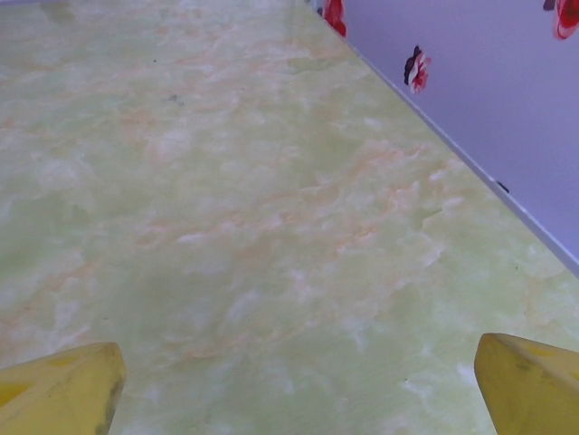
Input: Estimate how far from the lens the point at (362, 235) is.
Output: 22.2 cm
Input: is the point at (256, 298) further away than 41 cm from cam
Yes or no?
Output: no
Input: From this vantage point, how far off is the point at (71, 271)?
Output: 19.5 cm
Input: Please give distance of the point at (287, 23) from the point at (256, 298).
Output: 32.9 cm
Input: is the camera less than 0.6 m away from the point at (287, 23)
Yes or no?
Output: yes
